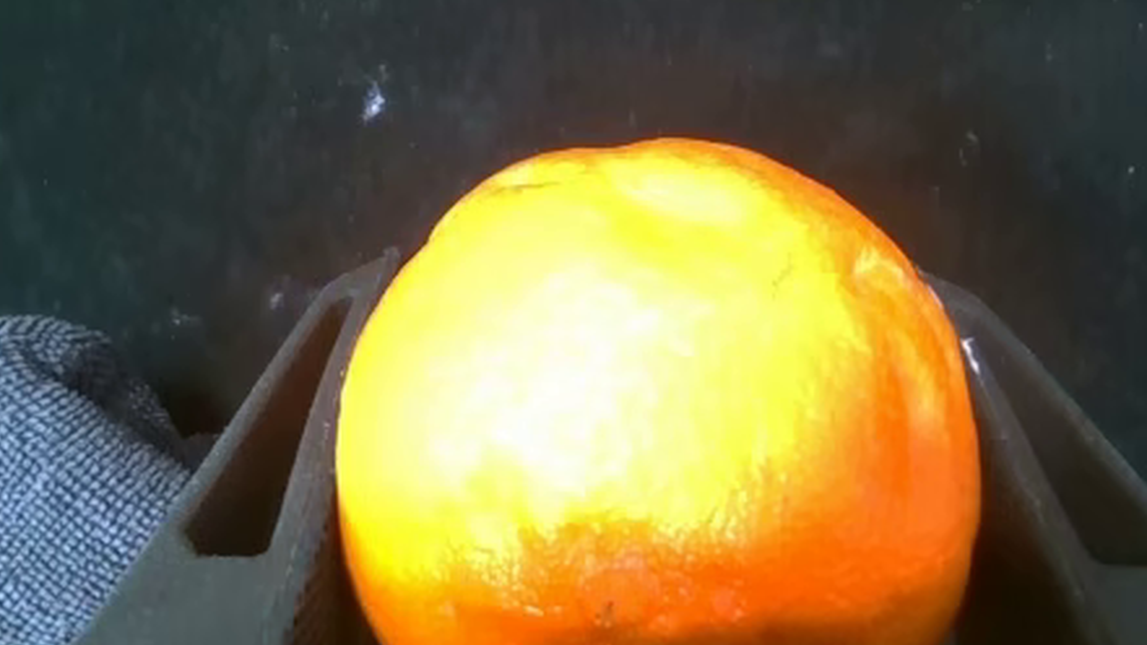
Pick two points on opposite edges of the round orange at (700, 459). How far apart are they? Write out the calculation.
Physical size ≈ 6.1 cm
Endpoints: (336, 459), (976, 459)
Size in the image = 976 − 336 = 640 px
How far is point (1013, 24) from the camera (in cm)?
12.0
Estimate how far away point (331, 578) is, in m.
0.080
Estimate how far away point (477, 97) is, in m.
0.131
